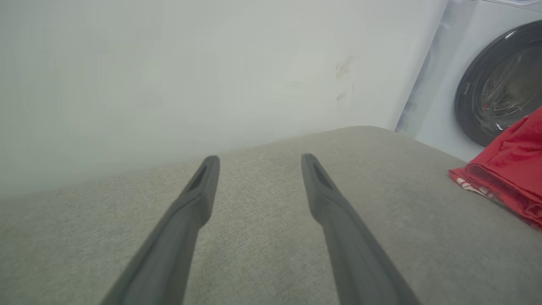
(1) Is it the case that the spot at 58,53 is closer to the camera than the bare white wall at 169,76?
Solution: yep
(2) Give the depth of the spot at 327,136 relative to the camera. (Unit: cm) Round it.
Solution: 42
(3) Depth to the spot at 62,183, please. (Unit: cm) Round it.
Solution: 35
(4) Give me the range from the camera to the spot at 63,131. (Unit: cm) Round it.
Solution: 32
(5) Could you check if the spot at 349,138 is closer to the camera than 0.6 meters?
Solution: yep
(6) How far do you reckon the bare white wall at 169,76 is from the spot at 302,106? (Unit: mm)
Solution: 368
